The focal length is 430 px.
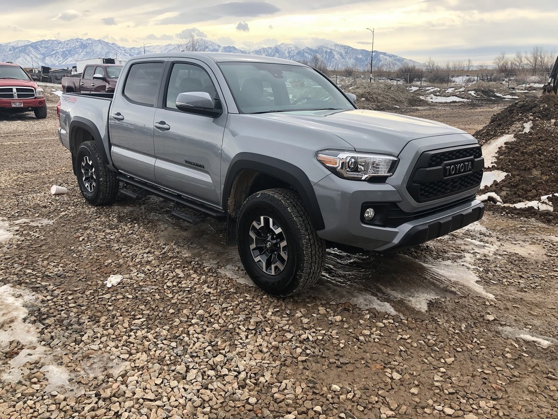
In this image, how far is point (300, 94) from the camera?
446cm

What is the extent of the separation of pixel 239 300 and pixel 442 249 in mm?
2397

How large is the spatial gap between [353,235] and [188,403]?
5.03 ft

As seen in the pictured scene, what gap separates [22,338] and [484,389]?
3.12m

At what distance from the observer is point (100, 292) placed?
3789 mm

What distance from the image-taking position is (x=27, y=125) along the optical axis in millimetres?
16062

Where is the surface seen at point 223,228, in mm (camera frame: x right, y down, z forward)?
(-680, 228, 5355)

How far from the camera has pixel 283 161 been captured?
3.30m

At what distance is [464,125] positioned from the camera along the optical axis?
16.1m

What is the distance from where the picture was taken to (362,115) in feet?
13.1

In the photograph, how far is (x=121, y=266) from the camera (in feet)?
14.1

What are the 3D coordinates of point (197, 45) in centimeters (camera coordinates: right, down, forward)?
(-1453, -2926, 7762)

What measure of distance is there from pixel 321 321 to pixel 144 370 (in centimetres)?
133

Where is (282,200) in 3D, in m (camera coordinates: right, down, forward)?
(0.03, -0.07, 3.34)

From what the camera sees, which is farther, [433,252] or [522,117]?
[522,117]

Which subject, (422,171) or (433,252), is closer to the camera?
(422,171)

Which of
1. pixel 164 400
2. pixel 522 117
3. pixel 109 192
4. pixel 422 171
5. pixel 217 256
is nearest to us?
pixel 164 400

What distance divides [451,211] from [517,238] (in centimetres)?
222

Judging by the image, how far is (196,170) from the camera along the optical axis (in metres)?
4.14

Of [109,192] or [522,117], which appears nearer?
[109,192]

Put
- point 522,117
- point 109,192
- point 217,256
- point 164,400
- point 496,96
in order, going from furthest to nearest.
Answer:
point 496,96 > point 522,117 > point 109,192 > point 217,256 > point 164,400

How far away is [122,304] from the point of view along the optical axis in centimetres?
359

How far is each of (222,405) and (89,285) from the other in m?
2.01
